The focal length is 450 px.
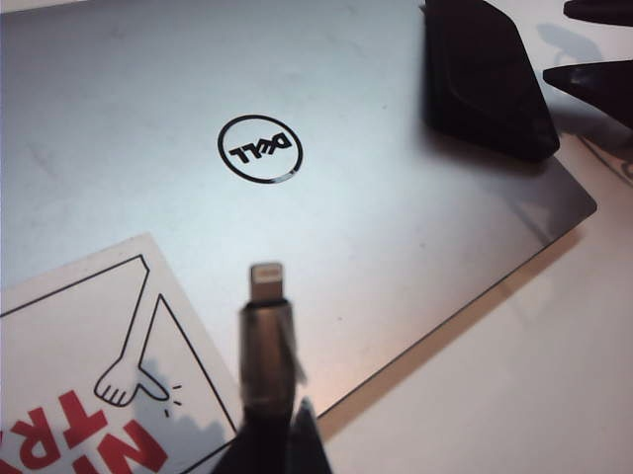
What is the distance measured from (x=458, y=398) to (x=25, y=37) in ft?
0.85

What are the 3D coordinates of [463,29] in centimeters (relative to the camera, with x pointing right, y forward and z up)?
(8.9, 29.2, 13.5)

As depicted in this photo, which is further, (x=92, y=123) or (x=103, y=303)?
(x=92, y=123)

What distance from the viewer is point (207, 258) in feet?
0.59

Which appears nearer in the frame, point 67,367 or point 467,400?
point 67,367

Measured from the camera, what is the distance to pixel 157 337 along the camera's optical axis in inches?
6.36

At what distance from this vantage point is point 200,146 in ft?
0.67

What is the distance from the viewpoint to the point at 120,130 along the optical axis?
197 millimetres

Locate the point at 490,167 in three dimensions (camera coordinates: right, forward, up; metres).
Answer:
(0.092, 0.252, 0.040)

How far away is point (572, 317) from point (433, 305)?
3.72 inches

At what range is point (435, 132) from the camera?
0.829 feet

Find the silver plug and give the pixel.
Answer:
[268, 279]

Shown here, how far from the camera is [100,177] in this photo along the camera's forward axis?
7.26 inches

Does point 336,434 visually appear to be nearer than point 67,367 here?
No

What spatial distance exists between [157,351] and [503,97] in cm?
23.0

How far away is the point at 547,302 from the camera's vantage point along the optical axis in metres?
0.24

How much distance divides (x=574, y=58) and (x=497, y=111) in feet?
0.57

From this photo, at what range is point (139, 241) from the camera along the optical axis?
6.95 inches
